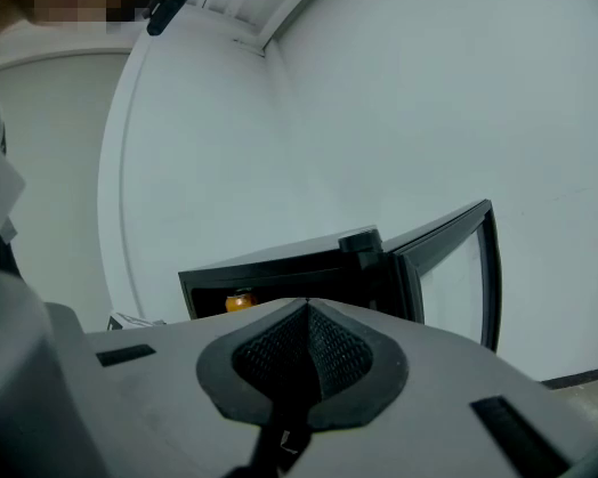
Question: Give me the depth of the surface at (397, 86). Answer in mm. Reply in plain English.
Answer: The distance between the camera and the surface at (397, 86) comes out to 511mm.

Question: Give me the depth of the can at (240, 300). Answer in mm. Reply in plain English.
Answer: The distance between the camera and the can at (240, 300) comes out to 296mm.

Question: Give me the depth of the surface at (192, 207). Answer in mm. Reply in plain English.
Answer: The distance between the camera and the surface at (192, 207) comes out to 675mm.

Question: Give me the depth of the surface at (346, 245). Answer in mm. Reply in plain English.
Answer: The distance between the camera and the surface at (346, 245) comes out to 148mm.

